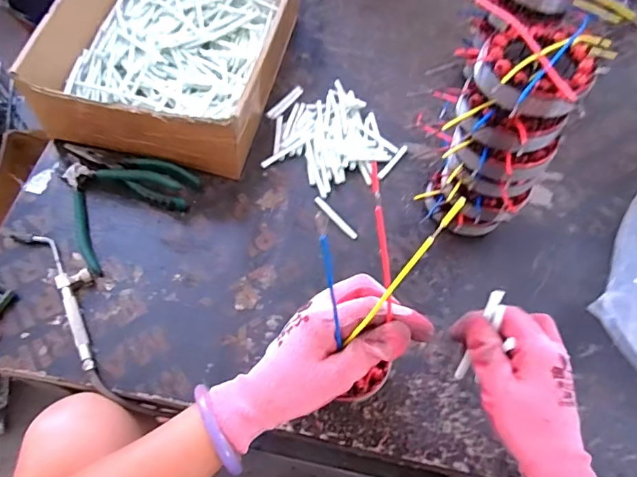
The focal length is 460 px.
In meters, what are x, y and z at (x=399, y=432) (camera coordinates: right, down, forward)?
(0.073, 0.178, 0.408)

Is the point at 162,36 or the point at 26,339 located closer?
the point at 26,339

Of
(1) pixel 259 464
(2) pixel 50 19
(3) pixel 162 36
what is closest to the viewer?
(2) pixel 50 19

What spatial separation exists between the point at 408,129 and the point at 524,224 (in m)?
0.181

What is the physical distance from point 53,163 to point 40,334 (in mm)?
209

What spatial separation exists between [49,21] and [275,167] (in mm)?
288

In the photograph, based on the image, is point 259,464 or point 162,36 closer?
point 162,36

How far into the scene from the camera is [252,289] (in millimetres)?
468

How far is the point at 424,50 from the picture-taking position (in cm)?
68.4

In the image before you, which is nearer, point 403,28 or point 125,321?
point 125,321

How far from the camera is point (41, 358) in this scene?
408 millimetres

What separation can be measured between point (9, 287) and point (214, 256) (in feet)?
0.682

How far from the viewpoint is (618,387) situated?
450 millimetres

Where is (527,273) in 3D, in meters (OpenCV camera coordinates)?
(0.222, 0.041, 0.508)

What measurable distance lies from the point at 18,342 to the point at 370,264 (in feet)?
1.182

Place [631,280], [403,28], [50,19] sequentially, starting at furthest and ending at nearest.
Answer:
[403,28] → [50,19] → [631,280]

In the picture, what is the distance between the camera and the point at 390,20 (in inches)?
28.14

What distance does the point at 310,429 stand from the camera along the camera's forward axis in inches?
15.92

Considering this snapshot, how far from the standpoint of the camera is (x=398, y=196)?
0.548 m

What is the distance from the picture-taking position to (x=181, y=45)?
0.604 metres

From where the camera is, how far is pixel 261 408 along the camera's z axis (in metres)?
0.301

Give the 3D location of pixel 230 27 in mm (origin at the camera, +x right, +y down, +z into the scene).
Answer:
(-120, -278, 644)

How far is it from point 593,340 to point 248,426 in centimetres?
36.7
